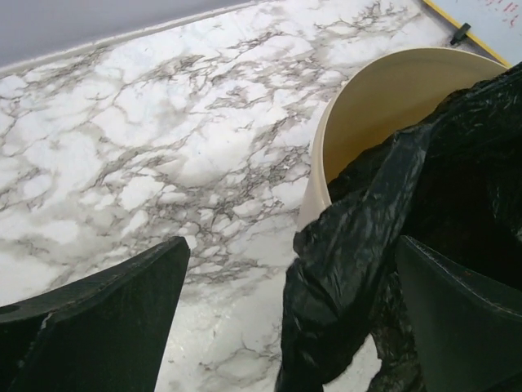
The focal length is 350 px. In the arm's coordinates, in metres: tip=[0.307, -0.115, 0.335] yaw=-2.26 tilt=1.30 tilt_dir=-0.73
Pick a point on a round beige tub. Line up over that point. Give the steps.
Round beige tub: pixel (397, 89)
Spot straight below the gripper: (263, 321)
Gap right in the picture ≈ 0.108 m
Gap up in the picture ≈ 0.184 m
Picture right, in the arm's axes = (cos(yaw), sin(yaw)) = (cos(-2.26), sin(-2.26)) = (-0.636, -0.772)
Picture up, in the arm's axes = (-sin(yaw), cos(yaw)) = (0.772, -0.636)
Move = gap right × picture right + gap up × picture up = 0.108 × (-0.636, -0.772) + 0.184 × (0.772, -0.636) = (0.073, -0.200) m
Goal = tip + move = (0.307, -0.115) + (0.073, -0.200) = (0.380, -0.315) m
Length of the move = √(0.073² + (-0.200)²) = 0.213 m
Already lined up (within 0.02 m)? 0.213 ≥ 0.02, so no
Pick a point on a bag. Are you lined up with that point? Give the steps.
Bag: pixel (486, 181)
Spot straight below the gripper: (263, 321)
Gap right in the picture ≈ 0.167 m
Gap up in the picture ≈ 0.085 m
Picture right, in the arm's axes = (cos(yaw), sin(yaw)) = (cos(-2.26), sin(-2.26)) = (-0.636, -0.772)
Picture up, in the arm's axes = (-sin(yaw), cos(yaw)) = (0.772, -0.636)
Move = gap right × picture right + gap up × picture up = 0.167 × (-0.636, -0.772) + 0.085 × (0.772, -0.636) = (-0.041, -0.183) m
Goal = tip + move = (0.307, -0.115) + (-0.041, -0.183) = (0.266, -0.298) m
Length of the move = √((-0.041)² + (-0.183)²) = 0.188 m
Lined up (within 0.02 m)? 0.188 ≥ 0.02, so no
